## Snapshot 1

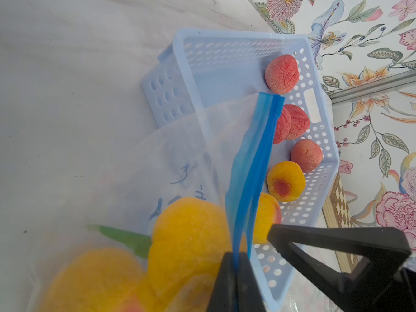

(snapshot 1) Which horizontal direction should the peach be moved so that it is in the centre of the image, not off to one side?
Left.
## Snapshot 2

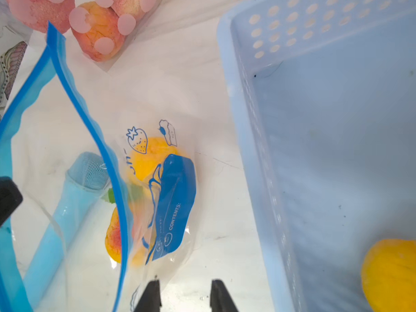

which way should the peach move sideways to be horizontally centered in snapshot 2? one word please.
Right.
